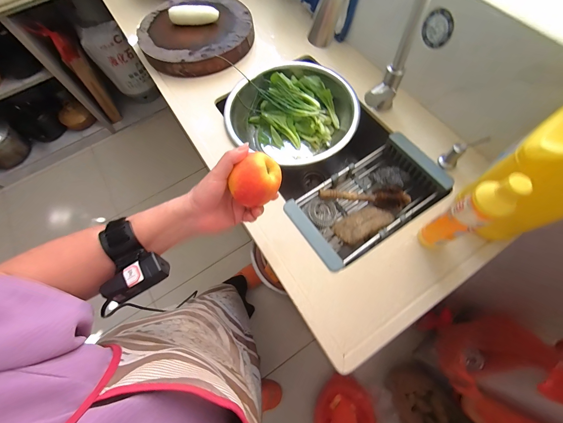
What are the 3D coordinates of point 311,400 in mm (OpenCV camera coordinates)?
(137, 855, 1117)

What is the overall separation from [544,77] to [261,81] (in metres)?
0.657

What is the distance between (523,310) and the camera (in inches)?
28.24

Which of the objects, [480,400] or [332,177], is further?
[480,400]

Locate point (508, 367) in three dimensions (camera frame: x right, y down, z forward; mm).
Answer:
(604, 414, 658)

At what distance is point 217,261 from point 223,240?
0.118 m

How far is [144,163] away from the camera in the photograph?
1.877m

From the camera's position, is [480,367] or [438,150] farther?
[480,367]

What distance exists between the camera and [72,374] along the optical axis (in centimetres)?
16.9

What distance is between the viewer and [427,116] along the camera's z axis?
26.78 inches

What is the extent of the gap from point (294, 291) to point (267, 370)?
0.876 meters

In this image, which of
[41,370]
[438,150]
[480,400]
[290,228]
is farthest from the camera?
[480,400]

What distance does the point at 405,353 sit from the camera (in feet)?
3.846

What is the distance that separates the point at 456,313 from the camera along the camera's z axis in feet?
3.017

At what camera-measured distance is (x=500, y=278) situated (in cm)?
82.0

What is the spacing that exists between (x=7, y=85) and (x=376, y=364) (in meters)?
2.349

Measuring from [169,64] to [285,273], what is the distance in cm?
71.4

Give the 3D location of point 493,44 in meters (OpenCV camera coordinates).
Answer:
(0.459, -0.361, 0.538)

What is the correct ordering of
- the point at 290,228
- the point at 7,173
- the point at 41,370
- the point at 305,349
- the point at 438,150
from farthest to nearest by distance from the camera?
the point at 7,173 → the point at 305,349 → the point at 438,150 → the point at 290,228 → the point at 41,370

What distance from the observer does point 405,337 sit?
1.204m

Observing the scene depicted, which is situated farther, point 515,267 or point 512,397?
point 515,267

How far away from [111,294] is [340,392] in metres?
1.088

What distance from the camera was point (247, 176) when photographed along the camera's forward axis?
0.315 meters
